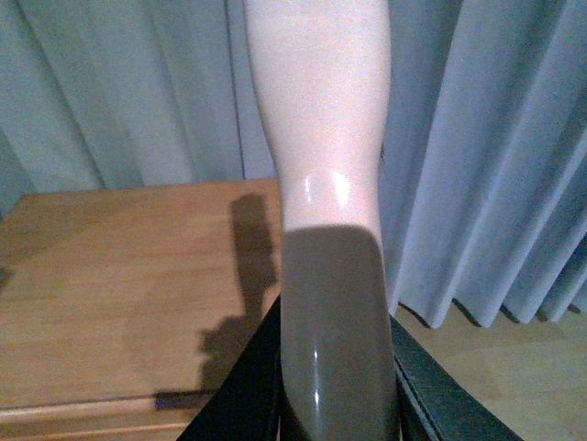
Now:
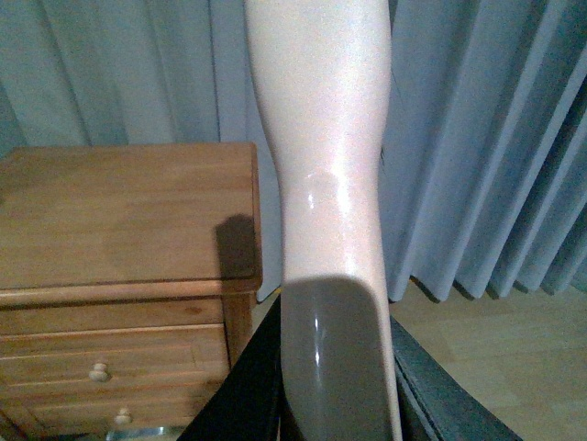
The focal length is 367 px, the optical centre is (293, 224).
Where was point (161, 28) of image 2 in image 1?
[175, 61]
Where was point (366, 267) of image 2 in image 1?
moved
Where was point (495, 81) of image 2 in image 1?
[567, 100]
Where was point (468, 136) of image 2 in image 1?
[528, 161]
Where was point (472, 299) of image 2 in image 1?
[520, 324]
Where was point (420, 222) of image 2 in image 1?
[467, 252]
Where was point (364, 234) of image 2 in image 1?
moved
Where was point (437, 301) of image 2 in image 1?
[481, 327]
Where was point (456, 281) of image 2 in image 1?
[503, 305]
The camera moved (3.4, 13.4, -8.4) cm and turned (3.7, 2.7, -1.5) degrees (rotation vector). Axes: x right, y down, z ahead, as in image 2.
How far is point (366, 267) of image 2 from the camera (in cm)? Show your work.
Same point in image 1: it moved, so can't triangulate
Depth by eye ≈ 7.4 cm
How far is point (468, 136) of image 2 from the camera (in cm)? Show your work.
Same point in image 1: (528, 161)
Lens distortion: small
Without the rotation = (528, 161) rotated by (-3.7, -2.7, 1.5) degrees = (504, 192)
Shift in y = 192 - 136 = 56 px
Pixels from centre = 192 - 224 = -32 px
Depth = (focal length * move down - pixels from centre * move ahead) / shift = (367 * 13.4 - (-32) * (-8.4)) / 56 = (4917.8 - 268.8) / 56 = 4649 / 56 = 83.0 cm
